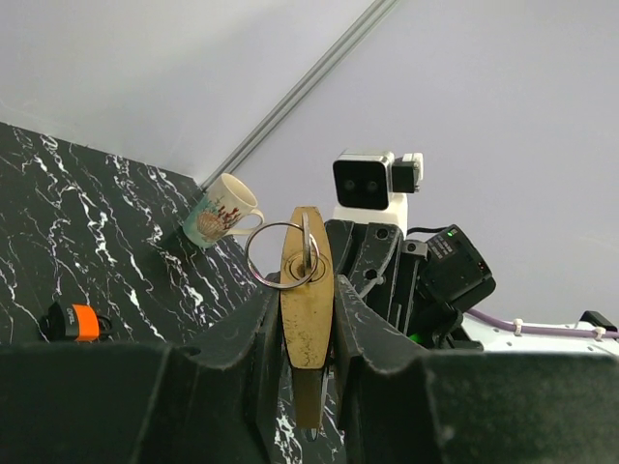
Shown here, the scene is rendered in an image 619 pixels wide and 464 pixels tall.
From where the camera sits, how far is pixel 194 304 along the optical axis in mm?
620

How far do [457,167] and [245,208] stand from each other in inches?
18.11

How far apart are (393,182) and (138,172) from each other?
2.164 ft

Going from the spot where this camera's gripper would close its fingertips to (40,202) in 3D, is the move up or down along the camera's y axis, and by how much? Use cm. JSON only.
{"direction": "up", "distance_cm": 6.5}

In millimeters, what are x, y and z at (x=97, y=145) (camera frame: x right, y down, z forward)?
(-409, -172, 715)

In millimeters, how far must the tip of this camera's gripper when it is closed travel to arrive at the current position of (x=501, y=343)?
305

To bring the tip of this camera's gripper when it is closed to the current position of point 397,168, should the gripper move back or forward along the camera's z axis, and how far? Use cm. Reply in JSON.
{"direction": "forward", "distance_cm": 12.8}

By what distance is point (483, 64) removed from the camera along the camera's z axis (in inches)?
31.61

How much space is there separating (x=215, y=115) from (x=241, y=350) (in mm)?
857

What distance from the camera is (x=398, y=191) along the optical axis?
287 millimetres

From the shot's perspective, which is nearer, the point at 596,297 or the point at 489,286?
the point at 489,286

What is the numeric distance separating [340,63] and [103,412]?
1003mm

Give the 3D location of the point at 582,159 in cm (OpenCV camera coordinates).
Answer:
(52.7, -14.9, 72.3)

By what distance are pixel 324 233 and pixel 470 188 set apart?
746 mm

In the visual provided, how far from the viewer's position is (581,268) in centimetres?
71.3

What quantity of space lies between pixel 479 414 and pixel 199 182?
1038mm

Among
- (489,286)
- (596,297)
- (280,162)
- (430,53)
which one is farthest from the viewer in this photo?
(280,162)

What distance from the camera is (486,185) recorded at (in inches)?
30.92

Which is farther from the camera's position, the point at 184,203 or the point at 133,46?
the point at 184,203

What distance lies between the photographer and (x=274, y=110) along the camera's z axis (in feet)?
3.15

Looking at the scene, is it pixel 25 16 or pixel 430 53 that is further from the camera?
pixel 430 53

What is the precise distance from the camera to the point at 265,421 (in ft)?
0.27

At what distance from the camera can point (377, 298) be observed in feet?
0.83

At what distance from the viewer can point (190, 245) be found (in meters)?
0.74

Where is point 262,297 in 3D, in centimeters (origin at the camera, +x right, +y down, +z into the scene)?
(-1.5, 1.9, 11.4)

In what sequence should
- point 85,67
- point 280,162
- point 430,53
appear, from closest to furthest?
point 85,67
point 430,53
point 280,162

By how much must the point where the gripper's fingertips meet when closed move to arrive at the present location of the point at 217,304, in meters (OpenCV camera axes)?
(-0.165, 0.104, 0.521)
